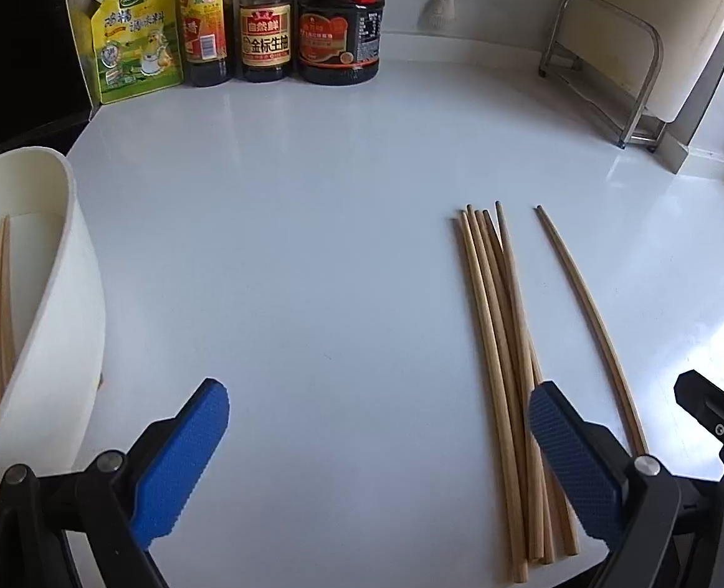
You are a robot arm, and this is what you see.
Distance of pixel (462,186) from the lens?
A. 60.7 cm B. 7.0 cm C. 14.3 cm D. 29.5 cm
D
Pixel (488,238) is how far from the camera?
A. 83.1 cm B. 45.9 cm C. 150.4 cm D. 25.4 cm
D
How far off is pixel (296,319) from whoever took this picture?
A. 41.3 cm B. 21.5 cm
B
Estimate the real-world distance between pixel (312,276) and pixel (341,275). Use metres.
0.018 m
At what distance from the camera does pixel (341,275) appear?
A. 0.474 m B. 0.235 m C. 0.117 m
B
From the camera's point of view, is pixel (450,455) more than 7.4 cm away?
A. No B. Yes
B
